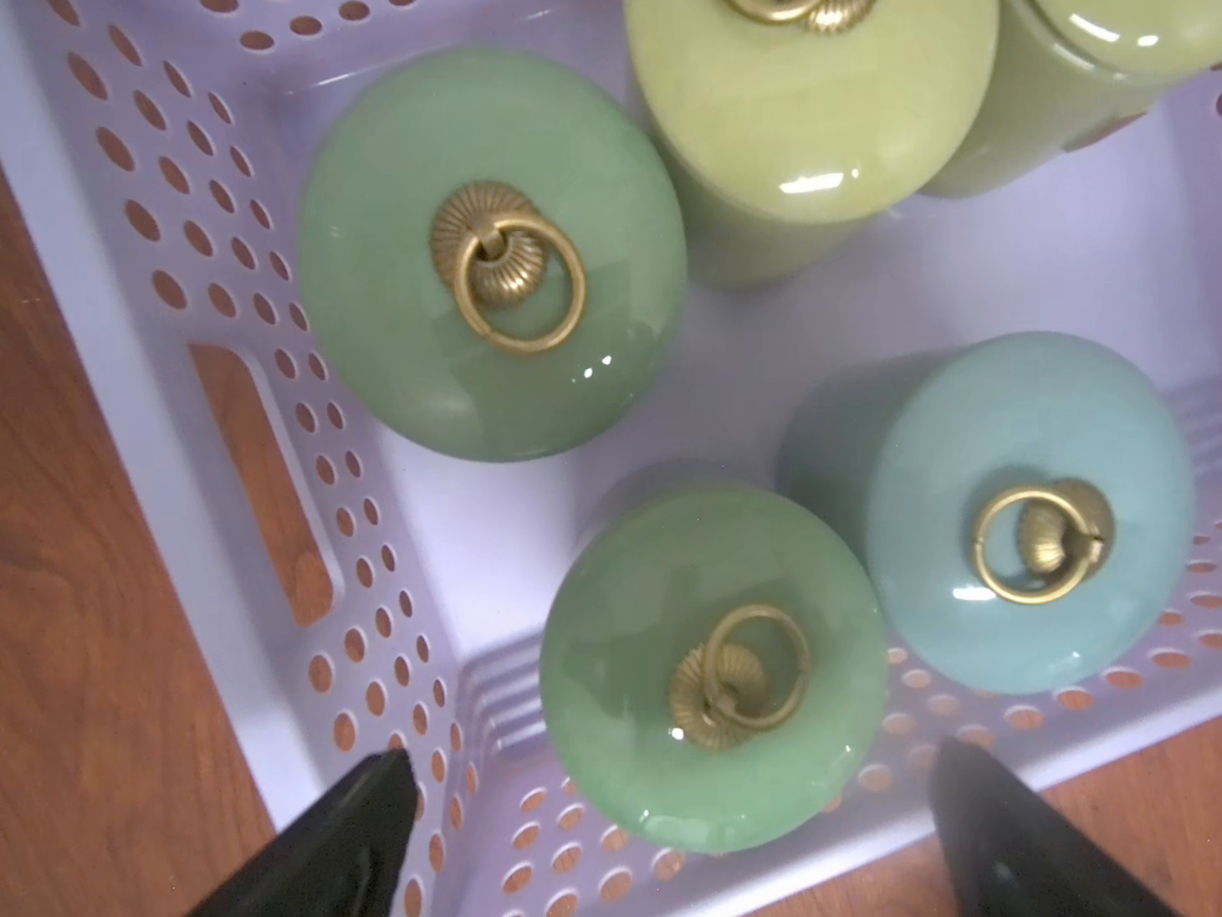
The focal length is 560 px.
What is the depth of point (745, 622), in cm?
12.0
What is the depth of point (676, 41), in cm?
11.4
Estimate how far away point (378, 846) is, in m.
0.08
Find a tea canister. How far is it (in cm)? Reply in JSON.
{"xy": [492, 229], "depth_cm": 10.6}
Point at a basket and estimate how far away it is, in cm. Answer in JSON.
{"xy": [163, 65], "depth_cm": 15.2}
